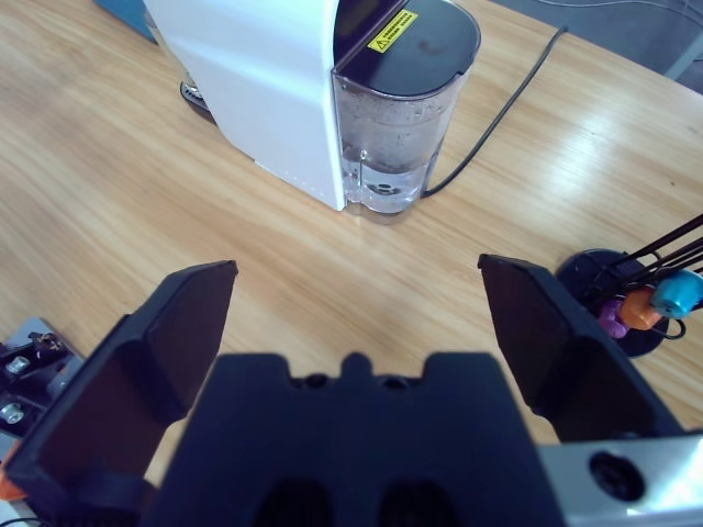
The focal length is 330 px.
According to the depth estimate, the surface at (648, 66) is 1.441 metres from the camera.
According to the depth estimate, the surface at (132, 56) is 0.453 metres from the camera.
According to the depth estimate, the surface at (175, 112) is 0.416 metres from the camera.
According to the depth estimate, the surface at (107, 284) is 0.339 metres from the camera.
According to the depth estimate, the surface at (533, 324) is 0.089 metres from the camera.
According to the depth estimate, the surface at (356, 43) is 0.212 metres from the camera.
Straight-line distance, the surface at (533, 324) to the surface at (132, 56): 0.614 metres.
